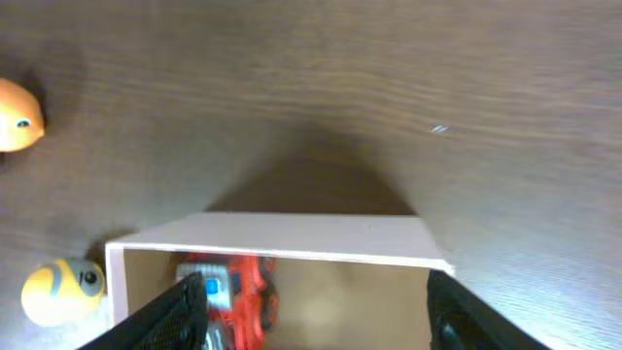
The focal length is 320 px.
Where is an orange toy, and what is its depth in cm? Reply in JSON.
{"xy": [22, 130], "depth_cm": 28.0}
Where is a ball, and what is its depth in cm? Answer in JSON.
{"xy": [65, 285], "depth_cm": 26.5}
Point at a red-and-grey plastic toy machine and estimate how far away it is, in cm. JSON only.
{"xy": [243, 297], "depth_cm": 22.2}
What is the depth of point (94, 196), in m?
0.307
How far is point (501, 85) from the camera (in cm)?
22.5
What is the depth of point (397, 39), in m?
0.238
